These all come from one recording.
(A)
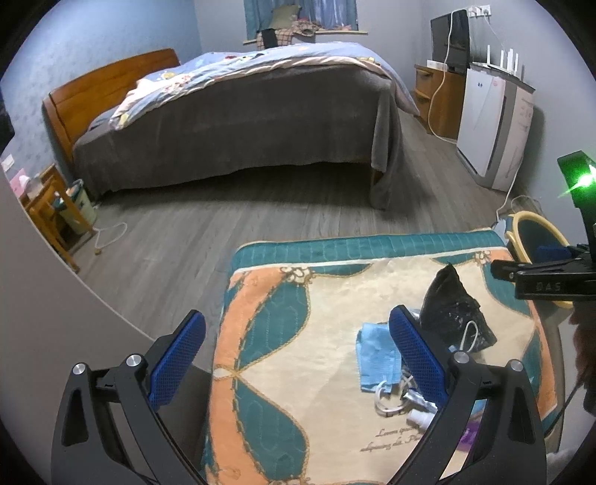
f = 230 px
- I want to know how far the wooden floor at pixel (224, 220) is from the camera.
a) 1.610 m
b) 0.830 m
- b) 0.830 m
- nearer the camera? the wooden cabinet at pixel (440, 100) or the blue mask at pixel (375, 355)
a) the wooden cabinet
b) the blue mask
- b) the blue mask
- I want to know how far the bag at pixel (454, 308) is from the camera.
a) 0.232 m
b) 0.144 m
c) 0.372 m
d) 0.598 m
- a) 0.232 m
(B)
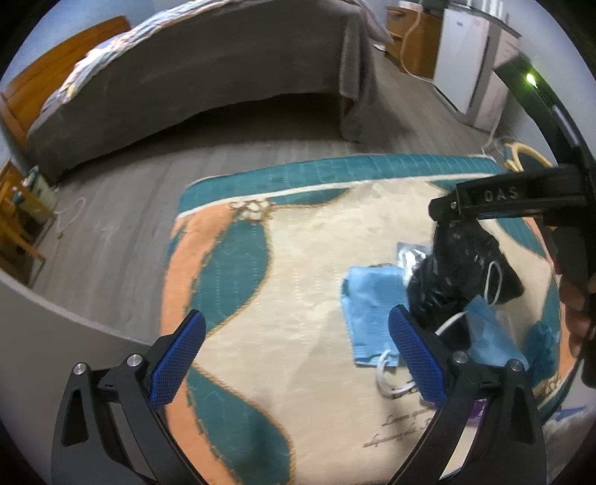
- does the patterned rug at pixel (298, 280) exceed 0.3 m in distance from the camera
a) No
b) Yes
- a) No
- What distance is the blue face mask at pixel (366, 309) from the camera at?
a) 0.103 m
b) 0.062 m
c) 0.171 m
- c) 0.171 m
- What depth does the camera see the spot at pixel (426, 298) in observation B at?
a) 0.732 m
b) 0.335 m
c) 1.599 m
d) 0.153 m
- d) 0.153 m
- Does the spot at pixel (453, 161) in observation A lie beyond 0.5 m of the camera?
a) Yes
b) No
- a) Yes
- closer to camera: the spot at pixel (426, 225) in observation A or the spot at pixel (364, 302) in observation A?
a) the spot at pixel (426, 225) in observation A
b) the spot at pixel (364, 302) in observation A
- b) the spot at pixel (364, 302) in observation A
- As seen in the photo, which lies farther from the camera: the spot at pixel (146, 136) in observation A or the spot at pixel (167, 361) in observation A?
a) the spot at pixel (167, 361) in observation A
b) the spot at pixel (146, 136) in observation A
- b) the spot at pixel (146, 136) in observation A
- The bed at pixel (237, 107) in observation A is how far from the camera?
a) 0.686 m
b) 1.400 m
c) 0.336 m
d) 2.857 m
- a) 0.686 m
